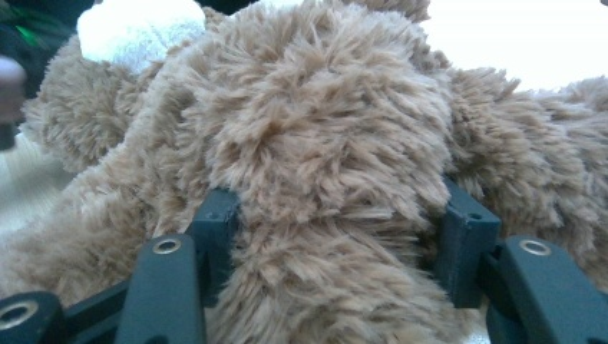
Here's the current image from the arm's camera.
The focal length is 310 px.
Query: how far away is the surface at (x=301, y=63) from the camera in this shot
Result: Approximately 8.5cm
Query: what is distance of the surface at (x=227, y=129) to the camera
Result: Approximately 8.4cm
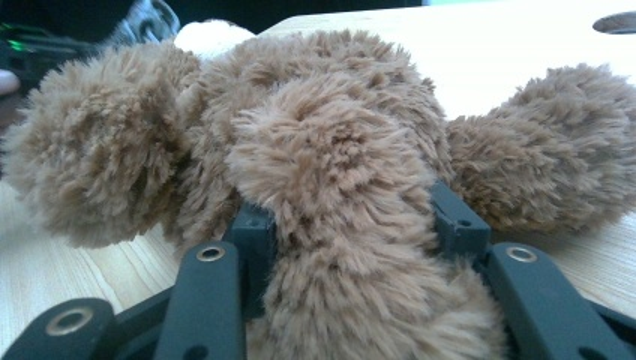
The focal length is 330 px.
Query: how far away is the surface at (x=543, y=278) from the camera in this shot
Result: Approximately 6.3cm
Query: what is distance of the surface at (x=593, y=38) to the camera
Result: Approximately 27.8cm
